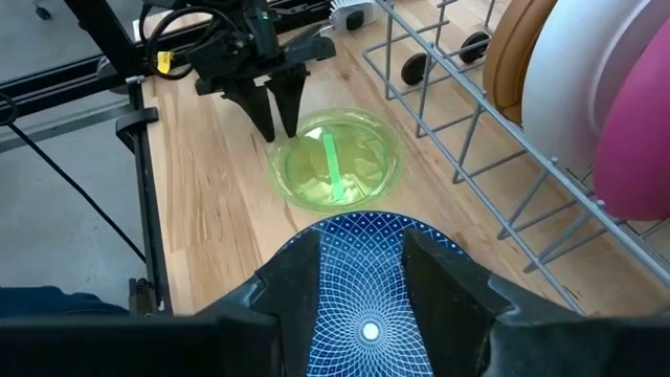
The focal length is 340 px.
Operator: To slide the pink plate at (631,173) away from the centre of the photo, which side of it should I push, left or right? Answer in JSON.
Robot: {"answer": "left"}
Operator: Turning the camera which way, left or right, would fail to move the pink plate at (631,173) toward the centre of the frame? Answer in JSON.
Robot: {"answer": "left"}
